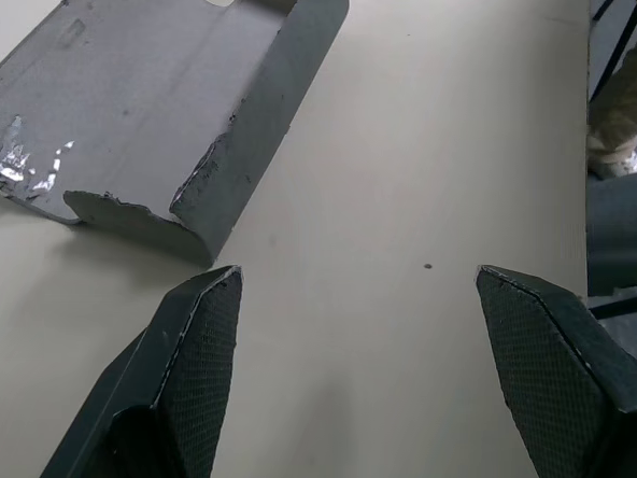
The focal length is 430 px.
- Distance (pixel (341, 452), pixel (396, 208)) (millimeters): 92
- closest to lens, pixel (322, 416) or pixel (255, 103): pixel (322, 416)
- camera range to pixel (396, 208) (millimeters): 172
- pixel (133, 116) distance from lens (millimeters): 201
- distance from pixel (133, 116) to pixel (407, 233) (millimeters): 138
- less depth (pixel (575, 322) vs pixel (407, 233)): pixel (575, 322)
